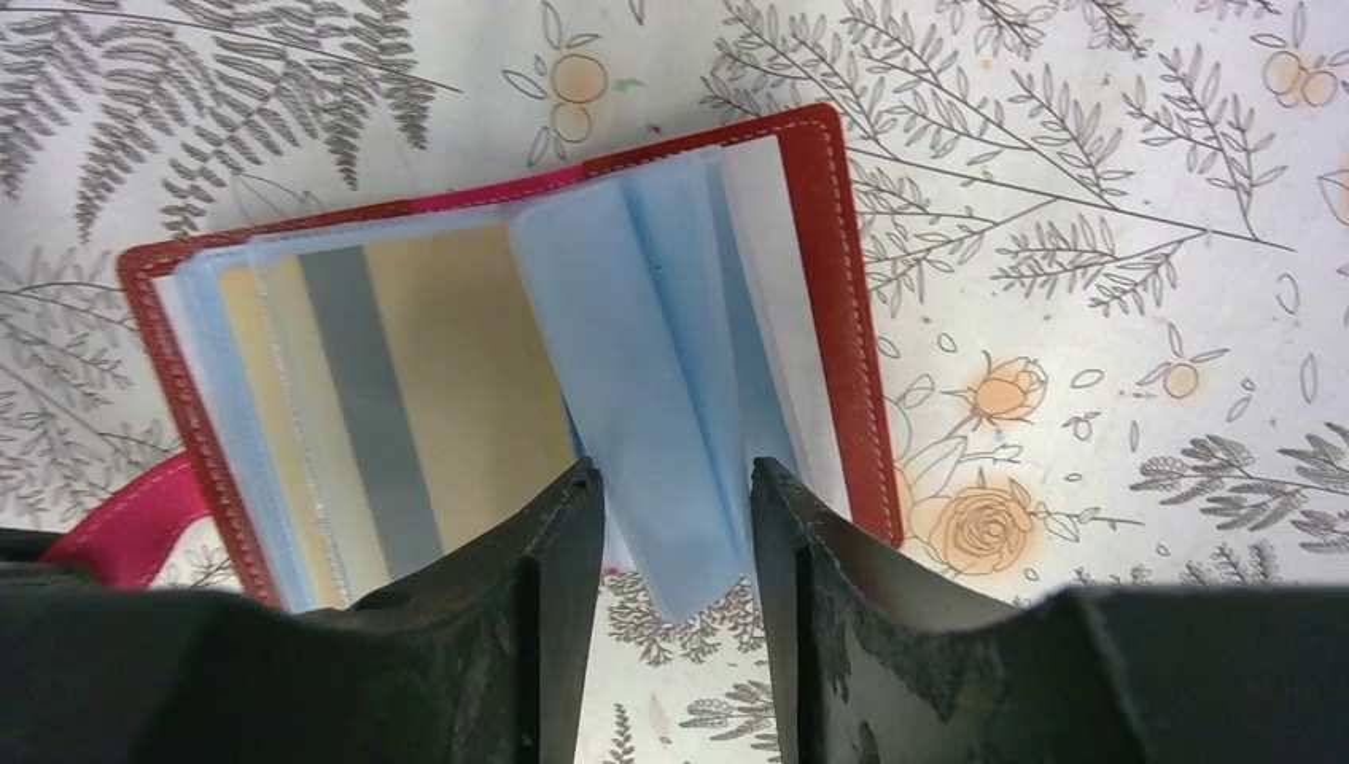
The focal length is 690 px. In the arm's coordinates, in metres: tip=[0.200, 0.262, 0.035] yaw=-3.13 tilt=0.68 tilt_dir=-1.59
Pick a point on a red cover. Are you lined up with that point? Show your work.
Red cover: pixel (807, 128)
Going straight down, the gripper lands at: (677, 466)
Error right in the image ≈ 0.031 m
Error up in the image ≈ 0.076 m
Image right, in the arm's axes = (cos(yaw), sin(yaw)) = (cos(-3.13), sin(-3.13)) = (-1.000, -0.012)
Image up, in the arm's axes = (-sin(yaw), cos(yaw)) = (0.012, -1.000)
Move = error right × image right + error up × image up = 0.031 × (-1.000, -0.012) + 0.076 × (0.012, -1.000) = (-0.030, -0.076) m
New position = tip + move = (0.200, 0.262) + (-0.030, -0.076) = (0.170, 0.186) m
Length of the move = √((-0.030)² + (-0.076)²) = 0.082 m
Lined up (within 0.02 m)? 0.082 ≥ 0.02, so no
